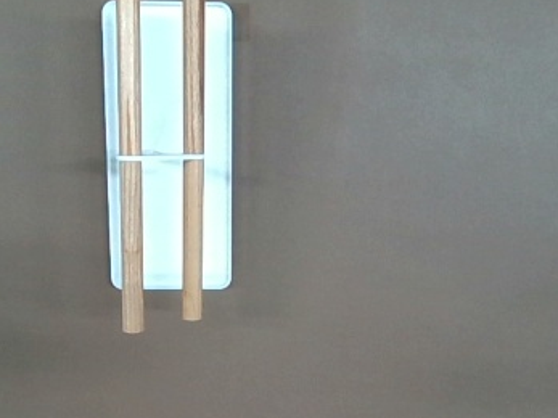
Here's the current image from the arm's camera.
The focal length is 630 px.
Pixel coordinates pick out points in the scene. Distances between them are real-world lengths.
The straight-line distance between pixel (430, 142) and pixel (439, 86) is 47mm.
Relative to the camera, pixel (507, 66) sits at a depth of 560mm.
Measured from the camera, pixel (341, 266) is 561mm away.
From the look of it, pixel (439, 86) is 555mm from the camera.
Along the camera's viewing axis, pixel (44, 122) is 518mm out.
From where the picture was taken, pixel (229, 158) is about 530mm away.
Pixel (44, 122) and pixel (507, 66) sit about 394mm from each other.
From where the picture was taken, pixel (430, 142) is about 559mm away.
